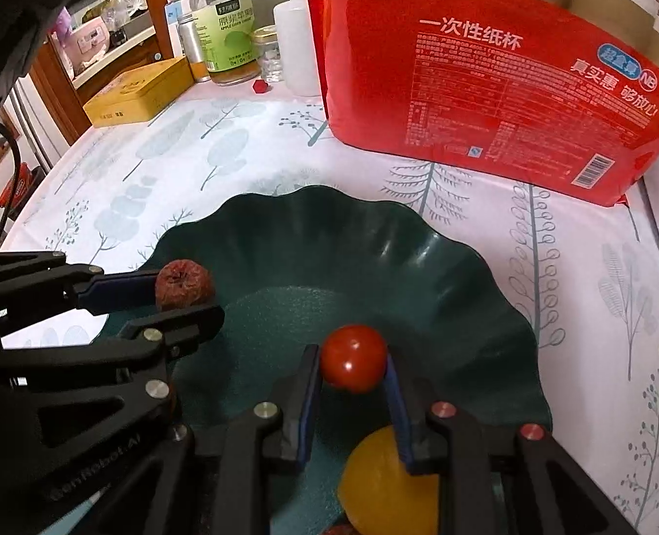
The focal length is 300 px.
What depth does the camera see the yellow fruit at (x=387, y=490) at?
3.0 inches
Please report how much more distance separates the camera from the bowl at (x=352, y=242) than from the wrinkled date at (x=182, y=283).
1.2 inches
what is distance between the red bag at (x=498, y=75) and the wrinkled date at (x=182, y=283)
7.9 inches
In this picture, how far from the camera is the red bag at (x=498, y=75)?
4.8 inches
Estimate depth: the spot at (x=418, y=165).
8.3 inches
